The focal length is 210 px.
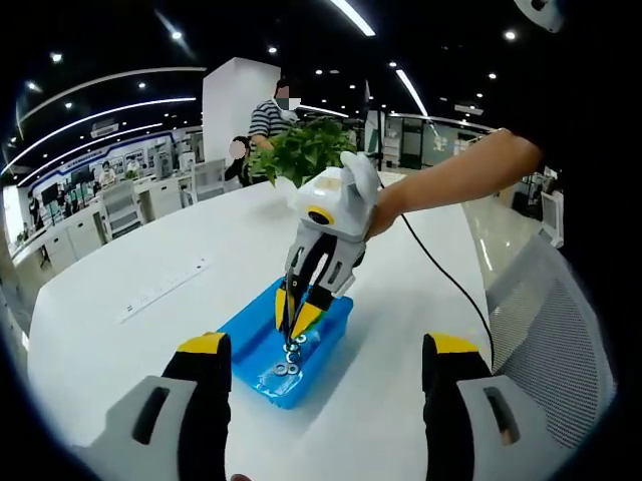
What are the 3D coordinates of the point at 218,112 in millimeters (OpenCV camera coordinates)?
(-1714, -2065, 2615)

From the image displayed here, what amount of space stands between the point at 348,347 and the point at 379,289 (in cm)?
14.3

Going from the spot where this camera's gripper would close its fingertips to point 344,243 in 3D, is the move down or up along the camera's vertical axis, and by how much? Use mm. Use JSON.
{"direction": "up", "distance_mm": 57}

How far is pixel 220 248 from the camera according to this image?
0.516m

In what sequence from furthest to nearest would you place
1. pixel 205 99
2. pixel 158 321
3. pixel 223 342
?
pixel 205 99 → pixel 158 321 → pixel 223 342

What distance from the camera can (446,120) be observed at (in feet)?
14.880

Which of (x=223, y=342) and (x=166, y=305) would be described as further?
(x=166, y=305)

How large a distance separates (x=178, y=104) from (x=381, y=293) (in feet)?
18.892

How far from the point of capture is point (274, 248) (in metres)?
0.516

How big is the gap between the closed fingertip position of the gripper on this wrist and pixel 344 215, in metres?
0.110

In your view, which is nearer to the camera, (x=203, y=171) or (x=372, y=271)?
(x=372, y=271)

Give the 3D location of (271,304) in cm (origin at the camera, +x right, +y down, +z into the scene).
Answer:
(-8.0, 9.3, 30.0)

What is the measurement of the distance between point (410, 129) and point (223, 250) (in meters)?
6.208

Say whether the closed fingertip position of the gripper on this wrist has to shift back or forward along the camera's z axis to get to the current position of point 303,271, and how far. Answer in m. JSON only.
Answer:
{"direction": "forward", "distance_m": 0.125}

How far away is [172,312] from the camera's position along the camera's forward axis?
11.66 inches

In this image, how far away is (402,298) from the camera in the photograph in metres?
0.349

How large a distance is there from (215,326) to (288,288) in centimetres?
16.6

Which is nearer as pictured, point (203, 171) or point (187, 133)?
point (203, 171)

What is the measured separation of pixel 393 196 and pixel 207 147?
3779 mm

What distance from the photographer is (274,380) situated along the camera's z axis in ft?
0.692

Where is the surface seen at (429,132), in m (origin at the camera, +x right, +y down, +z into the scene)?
(2.969, -3.100, 4.930)

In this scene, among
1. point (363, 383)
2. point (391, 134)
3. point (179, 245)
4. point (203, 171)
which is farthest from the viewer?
point (391, 134)

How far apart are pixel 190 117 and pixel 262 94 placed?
8.320 feet

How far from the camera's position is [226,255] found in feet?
1.592

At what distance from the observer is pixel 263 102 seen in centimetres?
129.1

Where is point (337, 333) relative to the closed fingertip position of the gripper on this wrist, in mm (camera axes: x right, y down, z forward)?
(12, 58, 138)

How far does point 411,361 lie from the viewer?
9.17 inches
